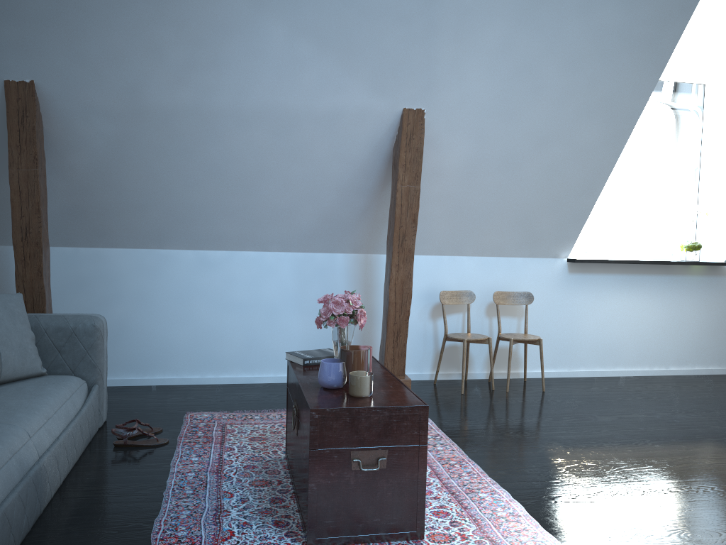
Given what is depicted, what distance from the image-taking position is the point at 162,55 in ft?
11.2

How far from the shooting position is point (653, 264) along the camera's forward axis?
5011mm

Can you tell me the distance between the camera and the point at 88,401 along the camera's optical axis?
3.15 meters

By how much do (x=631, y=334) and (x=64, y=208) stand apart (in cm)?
435

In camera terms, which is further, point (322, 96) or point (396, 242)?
point (396, 242)

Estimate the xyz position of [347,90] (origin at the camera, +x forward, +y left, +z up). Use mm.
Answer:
(3701, 94, 1071)

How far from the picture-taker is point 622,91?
396 cm

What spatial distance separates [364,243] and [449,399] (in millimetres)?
1260

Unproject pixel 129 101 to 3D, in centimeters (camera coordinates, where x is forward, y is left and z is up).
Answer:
(356, 132, 97)

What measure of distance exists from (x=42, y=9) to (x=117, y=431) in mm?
2202

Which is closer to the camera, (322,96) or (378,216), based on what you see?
(322,96)

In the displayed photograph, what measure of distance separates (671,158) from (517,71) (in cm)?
1852

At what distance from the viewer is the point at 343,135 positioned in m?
3.91

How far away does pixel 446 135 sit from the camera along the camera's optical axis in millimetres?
4012

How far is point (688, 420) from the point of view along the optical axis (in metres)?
3.90

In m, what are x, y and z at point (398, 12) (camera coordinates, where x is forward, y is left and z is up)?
(3.42, -0.19, 1.41)

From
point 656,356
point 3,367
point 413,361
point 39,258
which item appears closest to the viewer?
point 3,367

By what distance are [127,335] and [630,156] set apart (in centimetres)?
1913

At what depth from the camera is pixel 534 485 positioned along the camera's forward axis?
2.80m

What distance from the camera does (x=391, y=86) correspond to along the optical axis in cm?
372

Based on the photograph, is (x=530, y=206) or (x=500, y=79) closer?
(x=500, y=79)

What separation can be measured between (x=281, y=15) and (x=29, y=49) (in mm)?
1325

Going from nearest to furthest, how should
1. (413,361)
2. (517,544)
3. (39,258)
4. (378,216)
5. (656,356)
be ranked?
(517,544)
(39,258)
(378,216)
(413,361)
(656,356)
